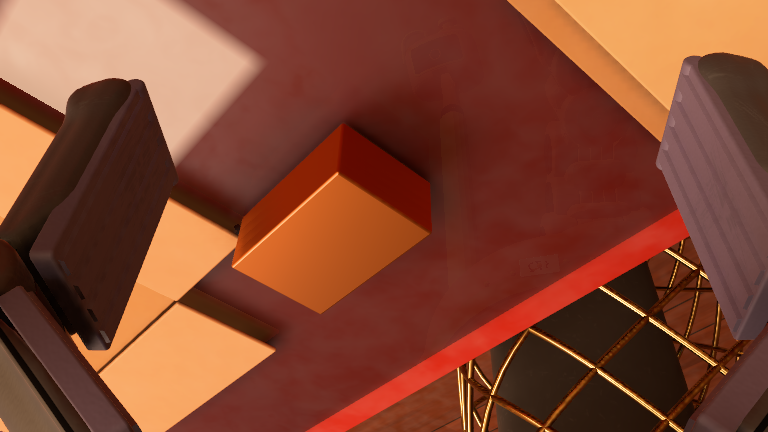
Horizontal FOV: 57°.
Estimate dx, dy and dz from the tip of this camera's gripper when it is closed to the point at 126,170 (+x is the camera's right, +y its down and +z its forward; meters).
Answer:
(-0.050, 0.011, -0.013)

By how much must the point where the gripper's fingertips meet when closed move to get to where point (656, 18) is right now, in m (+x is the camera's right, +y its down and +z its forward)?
(0.143, -0.089, 0.248)

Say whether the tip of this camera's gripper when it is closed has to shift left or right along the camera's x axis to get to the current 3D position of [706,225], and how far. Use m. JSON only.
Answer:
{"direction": "right", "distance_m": 0.048}

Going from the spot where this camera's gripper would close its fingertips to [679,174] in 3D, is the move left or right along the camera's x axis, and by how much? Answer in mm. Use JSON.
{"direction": "right", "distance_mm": 49}

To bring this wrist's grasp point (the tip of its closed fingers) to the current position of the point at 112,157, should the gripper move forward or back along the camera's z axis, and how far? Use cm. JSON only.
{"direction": "back", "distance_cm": 1.9}

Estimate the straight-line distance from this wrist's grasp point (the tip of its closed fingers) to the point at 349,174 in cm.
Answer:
29.6

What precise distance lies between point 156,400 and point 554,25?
1.704ft

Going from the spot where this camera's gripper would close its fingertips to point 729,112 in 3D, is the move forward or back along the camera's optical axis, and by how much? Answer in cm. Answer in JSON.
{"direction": "back", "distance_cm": 2.4}

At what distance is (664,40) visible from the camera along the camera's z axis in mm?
392

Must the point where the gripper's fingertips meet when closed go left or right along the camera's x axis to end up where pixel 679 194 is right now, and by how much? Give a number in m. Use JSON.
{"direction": "right", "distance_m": 0.048}

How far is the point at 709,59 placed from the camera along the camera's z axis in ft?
0.392

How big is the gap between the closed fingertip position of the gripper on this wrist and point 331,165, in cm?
30.3

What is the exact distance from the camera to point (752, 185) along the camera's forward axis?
0.100 m

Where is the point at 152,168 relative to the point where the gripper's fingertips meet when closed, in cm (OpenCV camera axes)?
(-4.8, 1.0, -0.4)

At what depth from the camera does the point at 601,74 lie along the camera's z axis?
0.420m

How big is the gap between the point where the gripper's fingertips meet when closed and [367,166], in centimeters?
31.5

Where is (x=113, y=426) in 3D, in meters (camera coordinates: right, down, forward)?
(-0.030, 0.023, 0.078)

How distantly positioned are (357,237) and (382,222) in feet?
0.072

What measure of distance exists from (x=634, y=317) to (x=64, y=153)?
1084 millimetres

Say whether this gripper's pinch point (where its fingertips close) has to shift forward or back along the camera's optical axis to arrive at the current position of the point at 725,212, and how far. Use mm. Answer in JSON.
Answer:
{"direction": "back", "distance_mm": 27}
